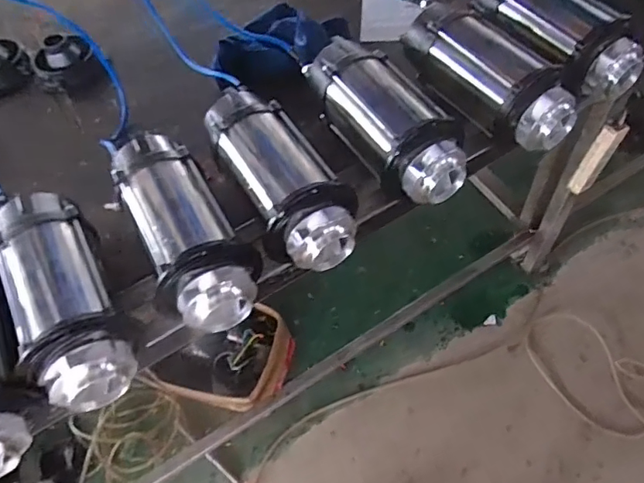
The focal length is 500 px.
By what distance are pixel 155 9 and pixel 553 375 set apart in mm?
1333

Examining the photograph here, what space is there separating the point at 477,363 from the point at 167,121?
105.0cm

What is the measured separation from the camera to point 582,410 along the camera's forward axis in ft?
4.428

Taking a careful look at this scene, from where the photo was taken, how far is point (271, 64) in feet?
3.068

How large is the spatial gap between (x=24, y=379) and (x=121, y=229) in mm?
288

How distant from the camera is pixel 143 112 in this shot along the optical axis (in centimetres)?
97.0

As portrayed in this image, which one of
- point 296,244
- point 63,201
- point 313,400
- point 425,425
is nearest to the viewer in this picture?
point 296,244

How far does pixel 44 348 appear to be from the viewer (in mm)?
586

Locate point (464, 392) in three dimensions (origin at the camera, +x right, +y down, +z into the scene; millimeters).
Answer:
(401, 423, 1368)

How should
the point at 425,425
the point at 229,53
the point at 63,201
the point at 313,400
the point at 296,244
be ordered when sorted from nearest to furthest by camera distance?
1. the point at 296,244
2. the point at 63,201
3. the point at 229,53
4. the point at 425,425
5. the point at 313,400

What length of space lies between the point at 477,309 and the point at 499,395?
31.4 cm

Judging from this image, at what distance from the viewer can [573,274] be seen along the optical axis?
150.3 centimetres

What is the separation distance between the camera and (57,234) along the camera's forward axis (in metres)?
0.701

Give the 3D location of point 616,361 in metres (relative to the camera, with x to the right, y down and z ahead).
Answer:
(0.821, 0.335, 1.338)

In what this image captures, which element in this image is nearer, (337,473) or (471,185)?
(337,473)

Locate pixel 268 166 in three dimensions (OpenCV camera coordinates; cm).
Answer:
(-7.6, -10.8, 71.6)

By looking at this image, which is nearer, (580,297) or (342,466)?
(342,466)

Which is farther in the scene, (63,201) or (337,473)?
(337,473)

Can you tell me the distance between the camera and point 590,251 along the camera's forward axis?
1482 mm

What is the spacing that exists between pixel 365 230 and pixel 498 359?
0.846 metres

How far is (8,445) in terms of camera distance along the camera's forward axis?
1.944 feet

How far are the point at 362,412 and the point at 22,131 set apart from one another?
1048 millimetres

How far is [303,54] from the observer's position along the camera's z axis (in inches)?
35.23
